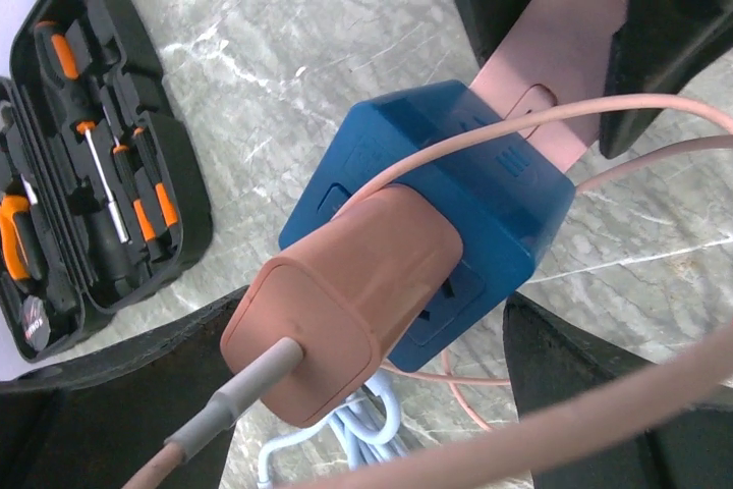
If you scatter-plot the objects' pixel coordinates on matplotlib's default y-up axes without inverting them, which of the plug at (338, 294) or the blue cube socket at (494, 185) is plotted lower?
the blue cube socket

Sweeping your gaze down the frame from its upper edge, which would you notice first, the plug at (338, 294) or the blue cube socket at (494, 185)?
the blue cube socket

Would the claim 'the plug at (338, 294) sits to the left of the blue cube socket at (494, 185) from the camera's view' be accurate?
yes

